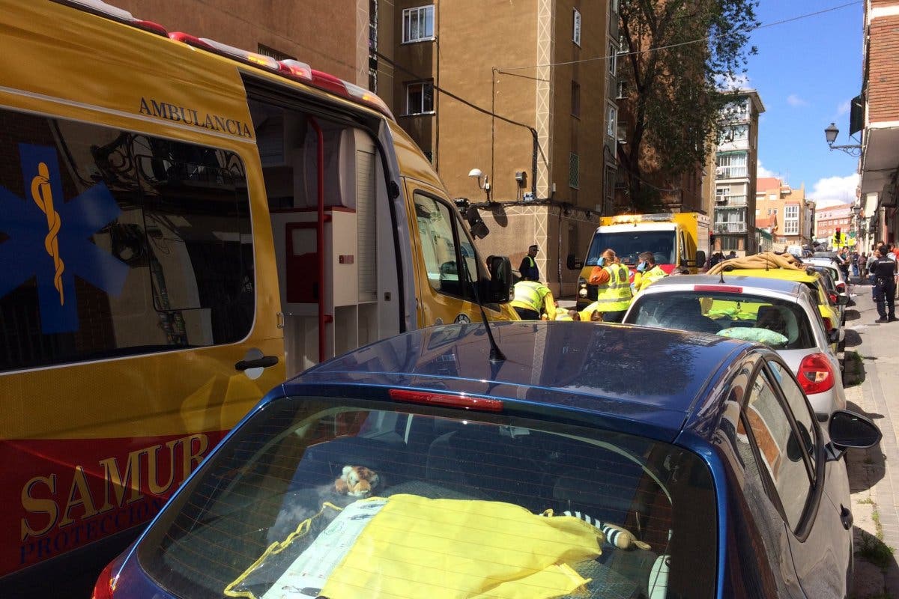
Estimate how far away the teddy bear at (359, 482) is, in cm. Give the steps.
Edge pixels: (334, 482), (379, 482)
Real size ≈ 11.9 cm
Apparent size = 379 - 334 = 45 px
Focal length ≈ 720 px
Distance from the camera = focal length × real size / apparent size = 720 × 11.9 / 45 = 190.4 cm
